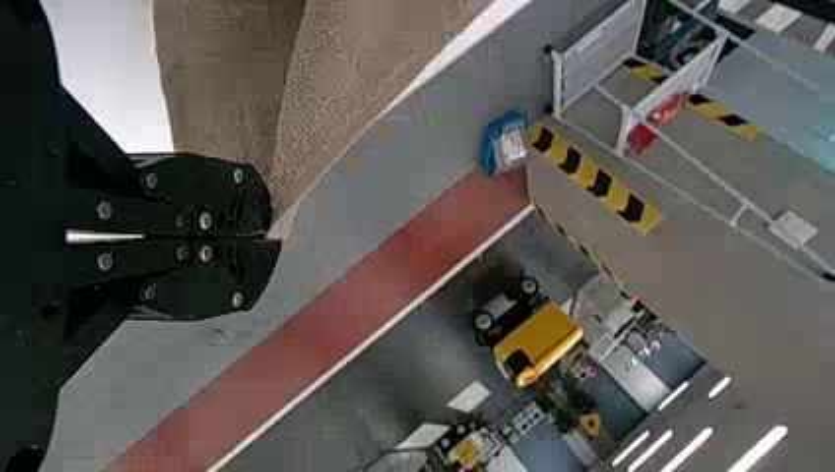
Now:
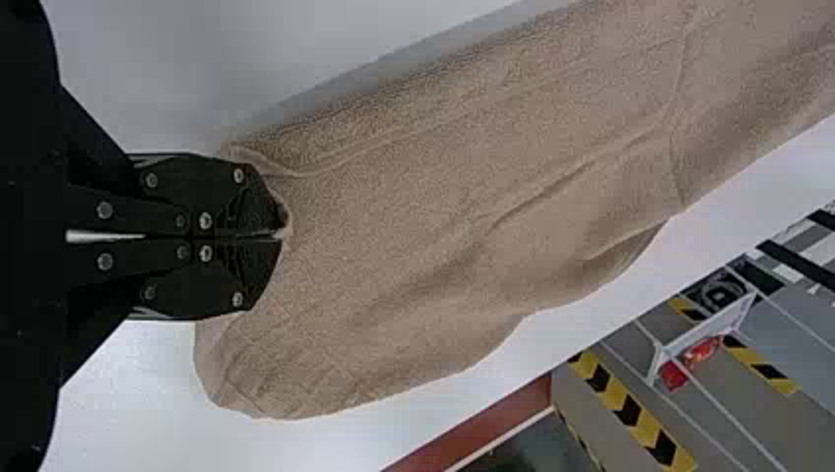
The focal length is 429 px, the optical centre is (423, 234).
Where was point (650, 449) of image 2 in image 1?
[621, 212]
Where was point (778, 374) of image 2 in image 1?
[742, 121]
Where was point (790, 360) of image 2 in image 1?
[754, 105]
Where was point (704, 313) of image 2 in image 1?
[672, 76]
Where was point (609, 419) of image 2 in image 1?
[583, 196]
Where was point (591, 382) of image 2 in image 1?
[564, 166]
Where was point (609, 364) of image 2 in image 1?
[579, 144]
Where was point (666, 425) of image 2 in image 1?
[634, 187]
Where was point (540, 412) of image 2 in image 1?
[520, 211]
